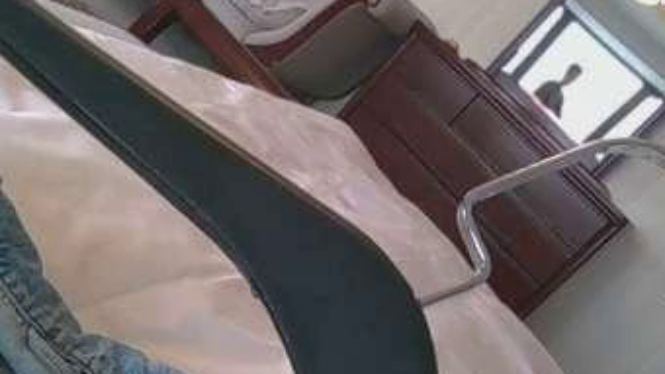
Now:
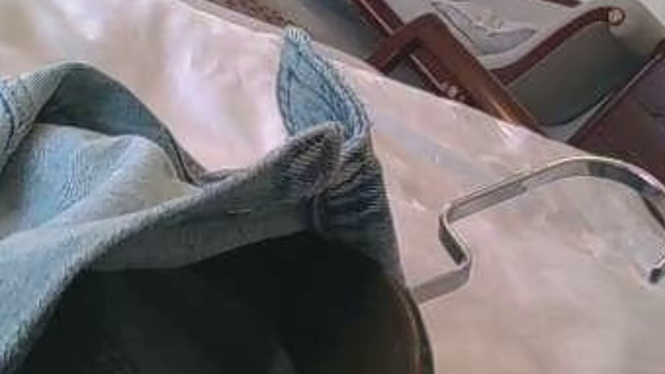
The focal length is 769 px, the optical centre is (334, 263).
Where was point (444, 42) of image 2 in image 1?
[198, 13]
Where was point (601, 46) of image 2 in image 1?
[362, 25]
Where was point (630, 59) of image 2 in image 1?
[389, 39]
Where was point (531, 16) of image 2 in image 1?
out of view
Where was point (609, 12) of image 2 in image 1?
out of view
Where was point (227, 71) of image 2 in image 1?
out of view
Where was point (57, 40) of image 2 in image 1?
out of view
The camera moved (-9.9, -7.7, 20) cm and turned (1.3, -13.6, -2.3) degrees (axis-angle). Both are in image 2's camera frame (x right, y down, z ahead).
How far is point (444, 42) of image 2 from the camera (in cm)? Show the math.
Same point in image 1: (198, 13)
Lens distortion: small
Corrected for the turn = (198, 13) rotated by (-1.3, 13.6, 2.3) degrees = (392, 34)
Disparity in x = 392 - 444 = -52 px
Pixels from centre = 392 - 334 = 58 px
Depth = (focal length * move right - pixels from centre * move ahead) / disparity = (769 * (-9.9) - 58 * 20) / (-52) = (-7613.1 - 1160) / (-52) = -8773.1 / (-52) = 168.7 cm
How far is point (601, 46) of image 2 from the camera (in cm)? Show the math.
Same point in image 1: (362, 25)
Lens distortion: small
Corrected for the turn = (362, 25) rotated by (-1.3, 13.6, 2.3) degrees = (559, 40)
Disparity in x = 559 - 601 = -42 px
Pixels from centre = 559 - 334 = 225 px
Depth = (focal length * move right - pixels from centre * move ahead) / disparity = (769 * (-9.9) - 225 * 20) / (-42) = (-7613.1 - 4500) / (-42) = -12113.1 / (-42) = 288.4 cm
